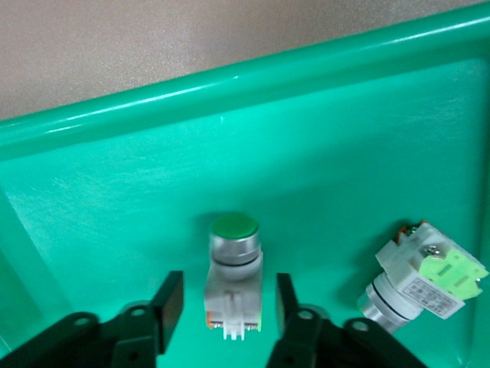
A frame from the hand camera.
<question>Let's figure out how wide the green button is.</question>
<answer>Around 1.1 in.</answer>
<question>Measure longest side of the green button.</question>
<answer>Around 2.7 in.</answer>
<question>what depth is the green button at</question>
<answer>Around 6.0 in.</answer>
